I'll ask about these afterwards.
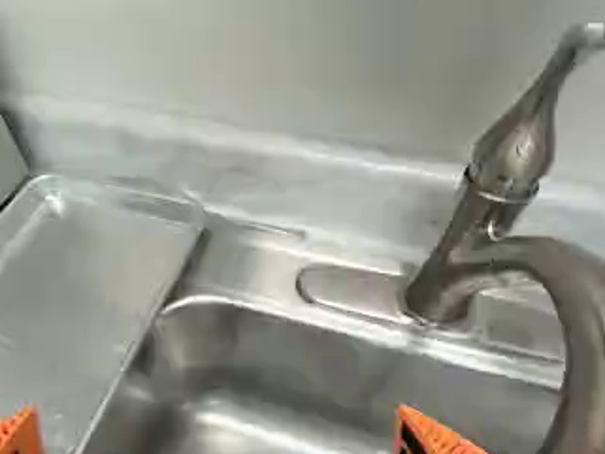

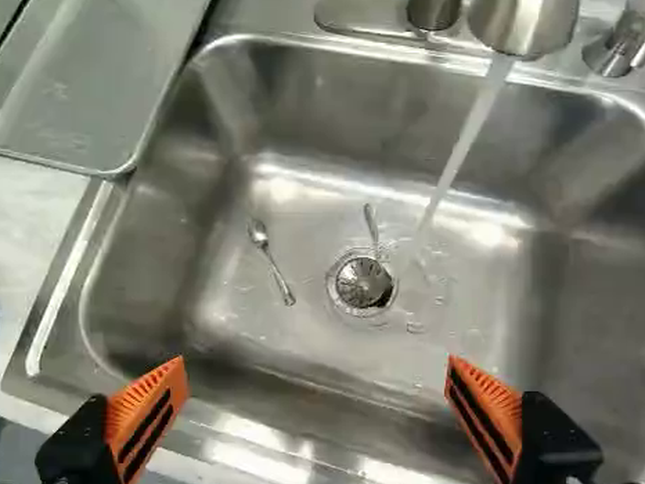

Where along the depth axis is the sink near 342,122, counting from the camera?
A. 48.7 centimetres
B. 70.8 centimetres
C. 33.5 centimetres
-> A
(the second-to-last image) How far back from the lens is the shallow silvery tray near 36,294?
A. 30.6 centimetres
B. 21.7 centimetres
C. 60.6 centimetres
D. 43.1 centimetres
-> D
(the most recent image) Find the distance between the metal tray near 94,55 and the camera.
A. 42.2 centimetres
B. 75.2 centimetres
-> A
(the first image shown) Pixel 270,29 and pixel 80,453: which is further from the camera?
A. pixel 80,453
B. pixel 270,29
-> B
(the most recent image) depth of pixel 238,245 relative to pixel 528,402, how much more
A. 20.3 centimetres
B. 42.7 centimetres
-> B
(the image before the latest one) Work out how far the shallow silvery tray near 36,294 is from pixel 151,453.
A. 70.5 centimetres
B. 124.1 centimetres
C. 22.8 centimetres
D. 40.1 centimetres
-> C
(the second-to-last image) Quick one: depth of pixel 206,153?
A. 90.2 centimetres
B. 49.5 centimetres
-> B
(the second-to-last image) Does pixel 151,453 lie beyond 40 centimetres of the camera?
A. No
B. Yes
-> B
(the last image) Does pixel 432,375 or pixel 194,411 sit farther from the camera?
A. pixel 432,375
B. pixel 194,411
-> A
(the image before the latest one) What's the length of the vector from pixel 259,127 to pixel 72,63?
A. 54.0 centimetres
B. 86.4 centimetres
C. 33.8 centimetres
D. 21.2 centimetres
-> D
